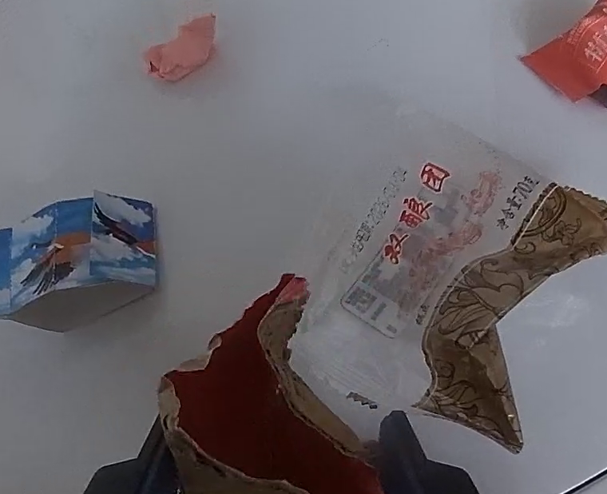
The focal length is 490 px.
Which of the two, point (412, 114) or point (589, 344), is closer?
point (589, 344)

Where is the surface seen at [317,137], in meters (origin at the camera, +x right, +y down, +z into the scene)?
(0.007, -0.049, 0.220)

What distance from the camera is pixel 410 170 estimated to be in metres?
0.166

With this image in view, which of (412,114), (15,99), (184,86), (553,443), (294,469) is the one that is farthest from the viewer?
(15,99)

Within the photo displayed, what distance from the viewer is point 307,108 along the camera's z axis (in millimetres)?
231

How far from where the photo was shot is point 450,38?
226 millimetres

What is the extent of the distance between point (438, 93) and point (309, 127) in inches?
2.41

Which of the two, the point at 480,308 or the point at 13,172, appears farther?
the point at 13,172

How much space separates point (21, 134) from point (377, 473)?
0.335m

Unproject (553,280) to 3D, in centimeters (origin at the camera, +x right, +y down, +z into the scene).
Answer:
(8.9, 1.0, 15.9)

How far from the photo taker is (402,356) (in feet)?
0.538

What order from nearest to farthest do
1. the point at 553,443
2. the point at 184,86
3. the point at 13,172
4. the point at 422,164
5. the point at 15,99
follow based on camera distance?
1. the point at 553,443
2. the point at 422,164
3. the point at 184,86
4. the point at 13,172
5. the point at 15,99

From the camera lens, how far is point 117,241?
0.205 metres

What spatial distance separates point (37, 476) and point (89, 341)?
69mm

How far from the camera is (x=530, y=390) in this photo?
0.476 feet

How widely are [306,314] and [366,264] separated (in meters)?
0.029

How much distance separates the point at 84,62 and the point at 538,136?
0.312 metres

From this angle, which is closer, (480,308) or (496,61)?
(480,308)

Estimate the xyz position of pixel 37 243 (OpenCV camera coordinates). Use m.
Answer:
(-0.122, -0.004, 0.204)

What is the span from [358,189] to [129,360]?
119mm

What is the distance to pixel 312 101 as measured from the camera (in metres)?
0.232

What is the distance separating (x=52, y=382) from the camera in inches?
8.03

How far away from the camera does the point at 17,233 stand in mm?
213
